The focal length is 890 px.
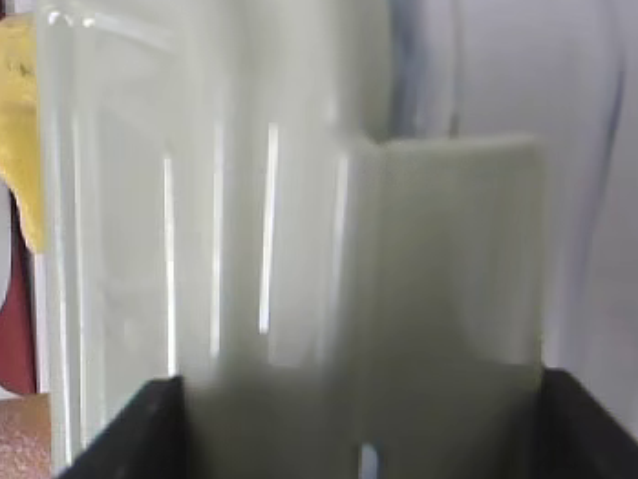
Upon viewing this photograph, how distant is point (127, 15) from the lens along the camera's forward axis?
115 millimetres

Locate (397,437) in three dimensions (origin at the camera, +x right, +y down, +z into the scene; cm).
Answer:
(0.8, 2.0, 9.0)

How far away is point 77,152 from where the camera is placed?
5.37 inches

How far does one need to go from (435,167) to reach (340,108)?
0.010 m

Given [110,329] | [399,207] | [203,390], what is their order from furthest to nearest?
[110,329]
[203,390]
[399,207]

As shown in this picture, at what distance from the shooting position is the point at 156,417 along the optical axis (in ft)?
0.335

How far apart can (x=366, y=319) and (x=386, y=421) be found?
0.45 inches

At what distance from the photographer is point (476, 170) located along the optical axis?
0.273 ft

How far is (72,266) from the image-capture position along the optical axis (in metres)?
0.145

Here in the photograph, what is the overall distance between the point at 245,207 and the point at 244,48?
0.053 feet

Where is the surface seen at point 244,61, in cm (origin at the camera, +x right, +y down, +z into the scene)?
(-0.8, -1.8, 9.2)

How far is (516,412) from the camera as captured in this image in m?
0.097

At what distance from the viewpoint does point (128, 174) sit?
121mm

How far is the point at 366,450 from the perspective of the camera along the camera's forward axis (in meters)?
0.090

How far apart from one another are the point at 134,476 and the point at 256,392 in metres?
0.015

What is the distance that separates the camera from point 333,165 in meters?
0.083

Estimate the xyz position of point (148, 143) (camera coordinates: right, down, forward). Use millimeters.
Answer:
(-21, -12, 113)

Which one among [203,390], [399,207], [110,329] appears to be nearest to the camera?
[399,207]

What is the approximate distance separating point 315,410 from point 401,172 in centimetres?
2.6

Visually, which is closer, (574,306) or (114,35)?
(114,35)

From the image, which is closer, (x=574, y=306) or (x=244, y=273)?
(x=244, y=273)

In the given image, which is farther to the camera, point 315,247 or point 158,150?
point 158,150
